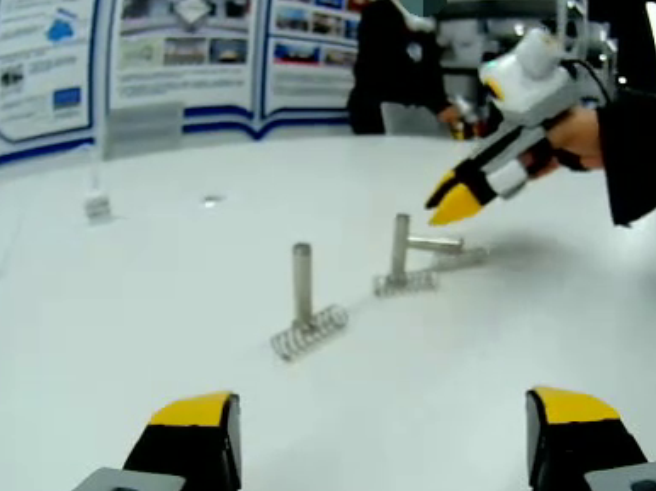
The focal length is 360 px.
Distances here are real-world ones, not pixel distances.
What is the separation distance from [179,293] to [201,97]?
2.055 m

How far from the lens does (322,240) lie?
1.229ft

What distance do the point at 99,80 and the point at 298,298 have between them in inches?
82.13

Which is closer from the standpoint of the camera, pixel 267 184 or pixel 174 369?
pixel 174 369

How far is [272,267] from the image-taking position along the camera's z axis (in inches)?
12.50

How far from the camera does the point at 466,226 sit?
0.423m

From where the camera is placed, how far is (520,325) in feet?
0.757

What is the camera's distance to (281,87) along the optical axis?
2.242 metres

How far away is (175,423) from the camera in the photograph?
8.8 centimetres

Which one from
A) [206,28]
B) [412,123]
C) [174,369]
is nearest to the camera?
[174,369]

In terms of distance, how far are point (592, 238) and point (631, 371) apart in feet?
0.945

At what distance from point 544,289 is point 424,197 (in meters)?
0.292

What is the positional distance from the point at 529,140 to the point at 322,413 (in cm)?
26.4

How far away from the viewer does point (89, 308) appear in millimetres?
237

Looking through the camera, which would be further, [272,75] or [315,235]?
[272,75]

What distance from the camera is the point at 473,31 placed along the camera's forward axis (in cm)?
250.9

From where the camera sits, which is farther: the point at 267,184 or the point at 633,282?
the point at 267,184

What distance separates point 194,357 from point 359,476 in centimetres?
12.1

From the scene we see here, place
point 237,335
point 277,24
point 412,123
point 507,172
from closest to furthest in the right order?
point 237,335 → point 507,172 → point 412,123 → point 277,24

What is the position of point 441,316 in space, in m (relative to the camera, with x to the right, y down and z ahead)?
(0.080, 0.052, 0.246)

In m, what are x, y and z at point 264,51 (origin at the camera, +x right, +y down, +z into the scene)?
(-0.448, -1.238, 2.072)

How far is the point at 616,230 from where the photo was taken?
0.423 m

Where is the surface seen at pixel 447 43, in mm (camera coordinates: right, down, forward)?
(1006, -1772, 2664)
